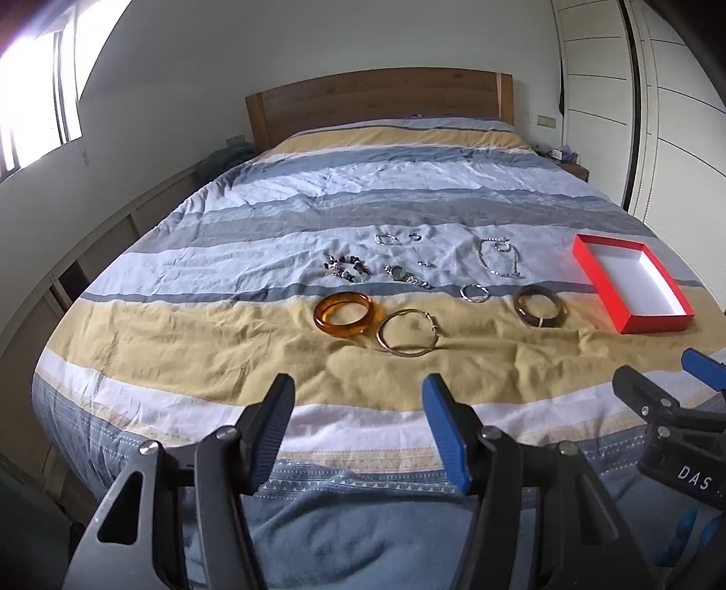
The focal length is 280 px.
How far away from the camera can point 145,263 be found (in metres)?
0.56

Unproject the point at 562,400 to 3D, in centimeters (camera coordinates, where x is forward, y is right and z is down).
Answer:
(21.8, 20.9, 9.8)

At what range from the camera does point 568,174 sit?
0.79 metres

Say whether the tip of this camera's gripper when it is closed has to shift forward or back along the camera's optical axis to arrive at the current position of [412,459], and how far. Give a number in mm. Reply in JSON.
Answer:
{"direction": "forward", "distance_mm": 62}

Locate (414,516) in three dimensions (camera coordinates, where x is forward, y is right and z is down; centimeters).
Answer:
(14.4, 3.6, 14.1)

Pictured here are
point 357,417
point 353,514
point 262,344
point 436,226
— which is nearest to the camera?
point 353,514

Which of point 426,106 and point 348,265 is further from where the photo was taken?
point 426,106

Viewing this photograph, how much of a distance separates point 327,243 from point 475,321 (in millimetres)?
293

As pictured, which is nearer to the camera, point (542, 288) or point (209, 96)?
point (542, 288)

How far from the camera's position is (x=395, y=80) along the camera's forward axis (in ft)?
4.46

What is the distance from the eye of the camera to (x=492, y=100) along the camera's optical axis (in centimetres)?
134.7

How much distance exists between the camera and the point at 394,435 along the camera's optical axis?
0.22m

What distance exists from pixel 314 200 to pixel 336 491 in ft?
2.23

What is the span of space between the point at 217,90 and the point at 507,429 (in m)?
2.41

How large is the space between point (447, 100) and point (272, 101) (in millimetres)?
1190

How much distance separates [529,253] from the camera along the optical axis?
1.332 feet

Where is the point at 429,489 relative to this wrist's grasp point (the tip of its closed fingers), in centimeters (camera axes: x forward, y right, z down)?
(3.3, 5.0, 9.6)

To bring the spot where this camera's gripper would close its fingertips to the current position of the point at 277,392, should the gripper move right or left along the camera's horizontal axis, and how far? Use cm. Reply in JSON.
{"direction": "left", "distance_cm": 3.0}

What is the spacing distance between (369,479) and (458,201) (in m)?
0.60

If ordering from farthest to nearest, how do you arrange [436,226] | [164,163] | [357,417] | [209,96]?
[209,96]
[164,163]
[436,226]
[357,417]

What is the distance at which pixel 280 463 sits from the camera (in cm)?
19.9

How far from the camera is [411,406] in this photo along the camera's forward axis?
0.24 m

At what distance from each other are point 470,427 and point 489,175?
35.78 inches

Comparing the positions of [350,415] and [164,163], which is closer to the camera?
[350,415]

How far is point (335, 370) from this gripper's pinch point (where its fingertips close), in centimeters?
16.2

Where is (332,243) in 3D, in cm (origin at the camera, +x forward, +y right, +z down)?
(48.1, -4.7, -10.8)

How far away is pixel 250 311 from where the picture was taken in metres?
0.38
